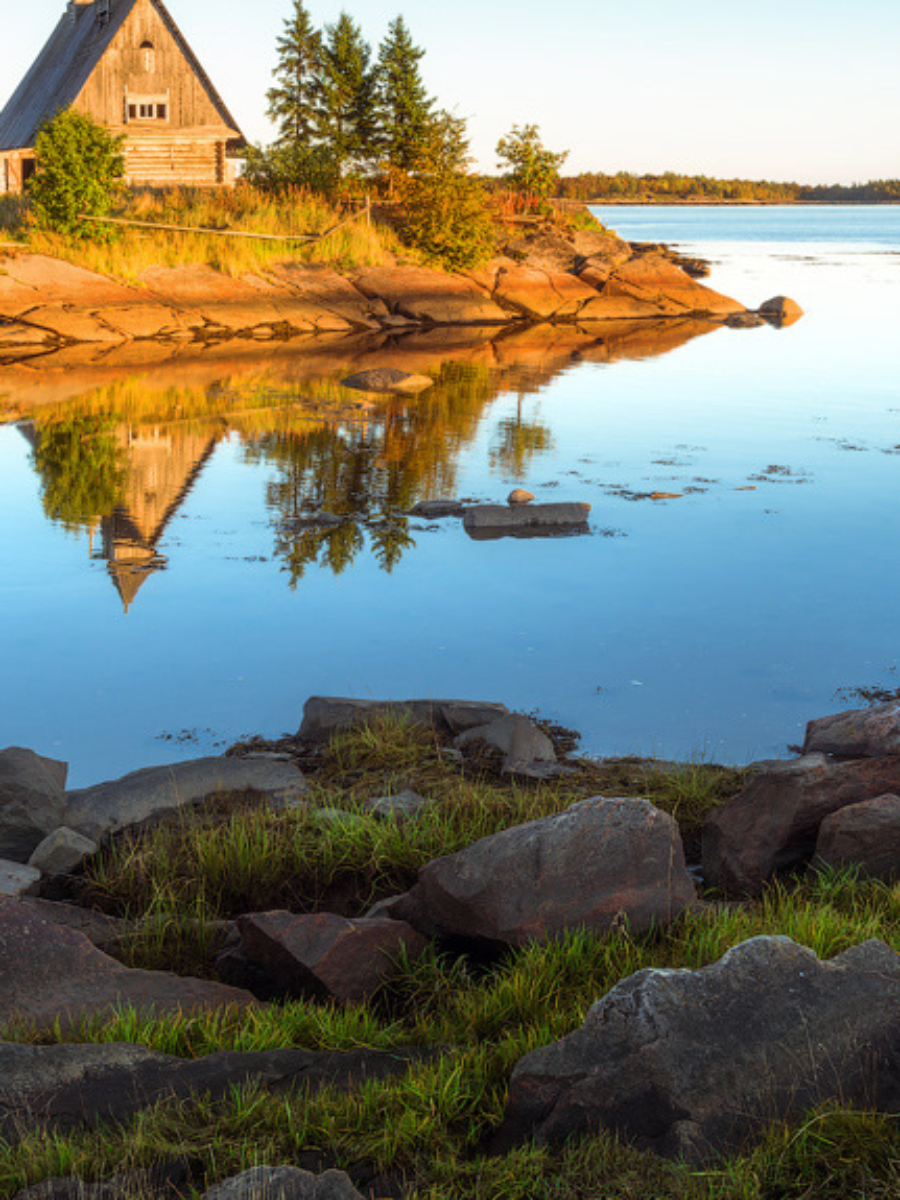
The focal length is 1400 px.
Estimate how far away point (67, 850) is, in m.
7.895
